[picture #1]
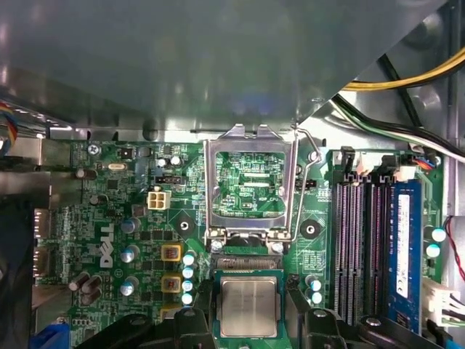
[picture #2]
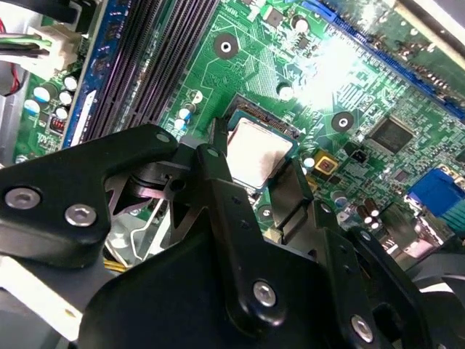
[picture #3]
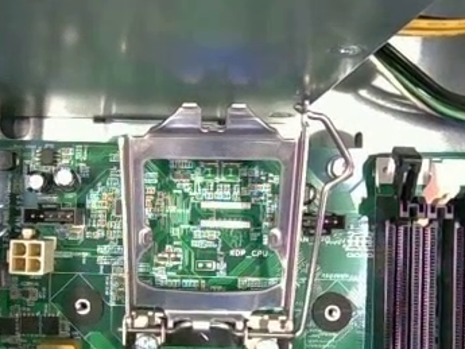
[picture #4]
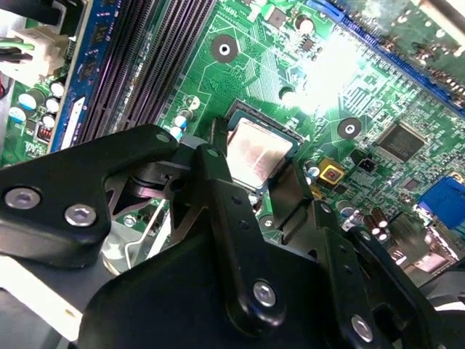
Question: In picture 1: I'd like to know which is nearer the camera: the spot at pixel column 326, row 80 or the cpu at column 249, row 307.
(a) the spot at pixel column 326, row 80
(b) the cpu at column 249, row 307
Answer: (a) the spot at pixel column 326, row 80

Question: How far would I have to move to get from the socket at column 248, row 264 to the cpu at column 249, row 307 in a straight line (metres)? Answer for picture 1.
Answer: 0.022m

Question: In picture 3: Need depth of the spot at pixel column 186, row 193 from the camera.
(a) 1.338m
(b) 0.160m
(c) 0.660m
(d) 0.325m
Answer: (b) 0.160m

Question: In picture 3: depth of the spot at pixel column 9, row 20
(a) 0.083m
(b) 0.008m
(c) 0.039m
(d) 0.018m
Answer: (a) 0.083m

